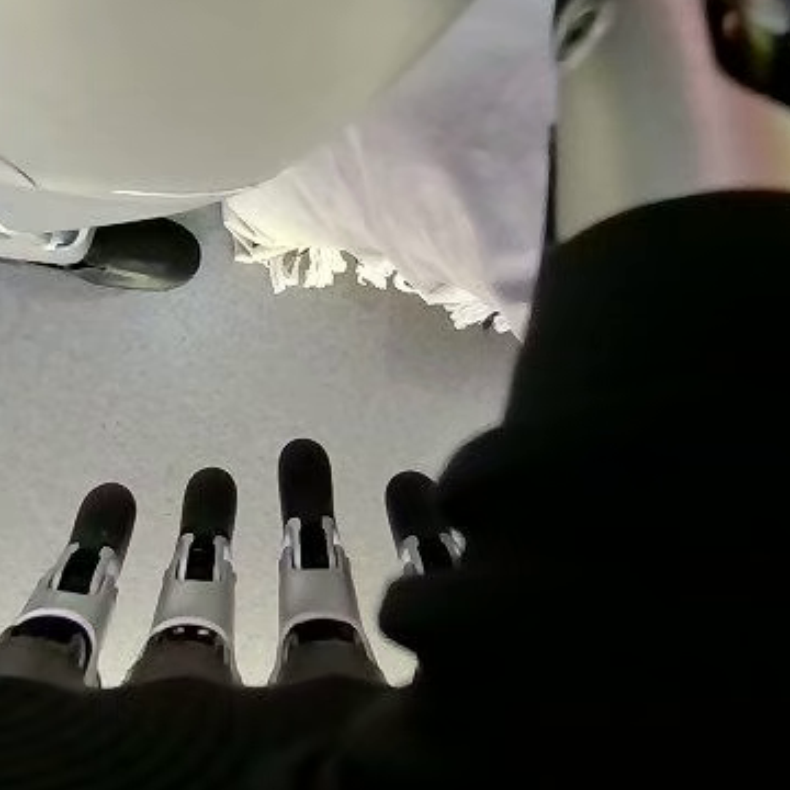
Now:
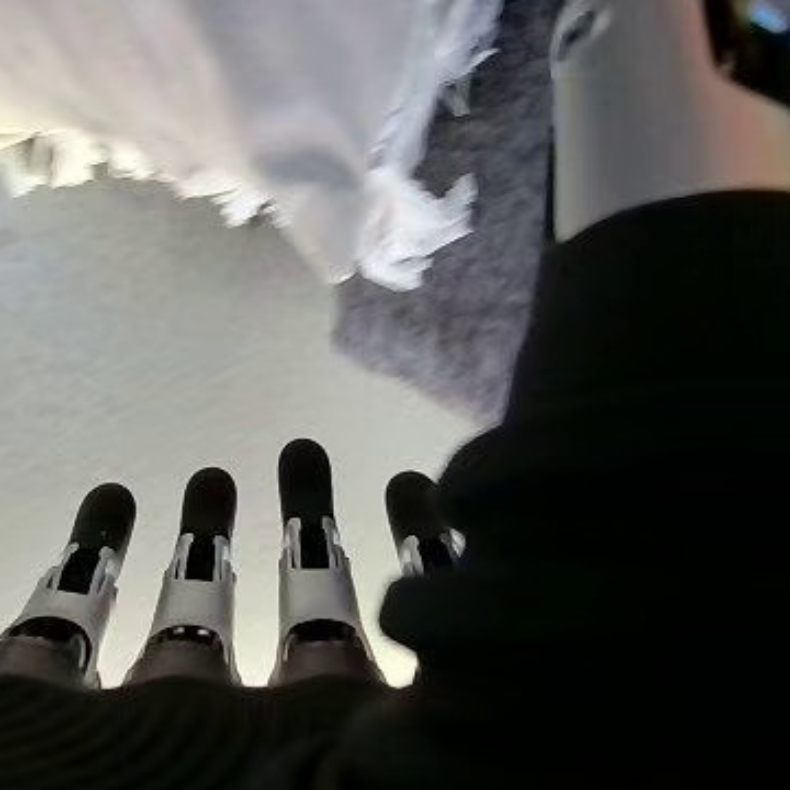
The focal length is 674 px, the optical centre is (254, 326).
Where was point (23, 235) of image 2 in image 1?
[276, 323]
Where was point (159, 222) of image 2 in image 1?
[380, 323]
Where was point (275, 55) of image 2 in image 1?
[514, 221]
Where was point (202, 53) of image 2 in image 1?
[463, 216]
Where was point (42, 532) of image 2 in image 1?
[253, 569]
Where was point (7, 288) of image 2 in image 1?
[259, 362]
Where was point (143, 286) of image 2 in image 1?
[362, 373]
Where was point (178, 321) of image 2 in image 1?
[387, 406]
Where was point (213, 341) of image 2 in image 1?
[415, 428]
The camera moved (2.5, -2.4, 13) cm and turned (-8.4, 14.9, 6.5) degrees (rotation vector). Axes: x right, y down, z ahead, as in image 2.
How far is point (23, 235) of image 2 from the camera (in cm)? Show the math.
Match in image 1: (276, 323)
Lens distortion: small
Without the rotation = (276, 323) rotated by (8.4, -14.9, -6.5) degrees = (91, 229)
Disparity in x = 91 − 23 = 68 px
Pixels from centre = 91 − 254 = -163 px
Depth = (focal length × move right − pixels from centre × move ahead) / disparity = (674 × 2.5 − (-163) × 13) / 68 = (1685 − (-2119)) / 68 = 3804 / 68 = 55.9 cm
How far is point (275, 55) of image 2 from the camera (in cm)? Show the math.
Match in image 1: (514, 221)
Lens distortion: small
Without the rotation = (514, 221) rotated by (8.4, -14.9, -6.5) degrees = (314, 107)
Disparity in y = 107 − 55 = 52 px
Pixels from centre = 107 − 326 = -219 px
Depth = (focal length × move down − pixels from centre × move ahead) / disparity = (674 × (-2.4) − (-219) × 13) / 52 = (-1617.6 − (-2847)) / 52 = 1229.4 / 52 = 23.6 cm
